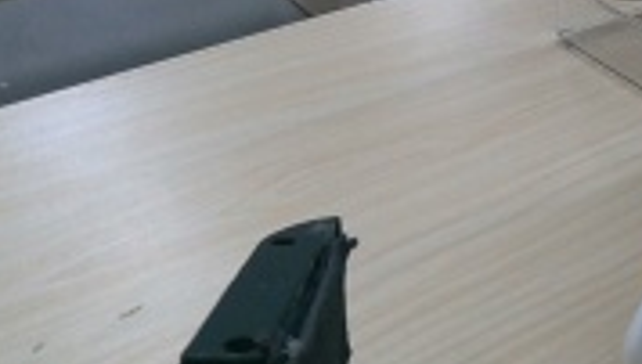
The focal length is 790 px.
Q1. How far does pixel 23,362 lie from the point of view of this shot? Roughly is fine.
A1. 29 centimetres

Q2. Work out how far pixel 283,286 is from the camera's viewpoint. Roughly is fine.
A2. 9 centimetres

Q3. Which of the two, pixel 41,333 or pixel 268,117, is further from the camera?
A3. pixel 268,117

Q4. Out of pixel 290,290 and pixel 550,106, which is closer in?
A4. pixel 290,290

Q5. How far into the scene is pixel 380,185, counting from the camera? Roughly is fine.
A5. 35 centimetres

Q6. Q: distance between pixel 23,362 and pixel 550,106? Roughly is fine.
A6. 26 centimetres

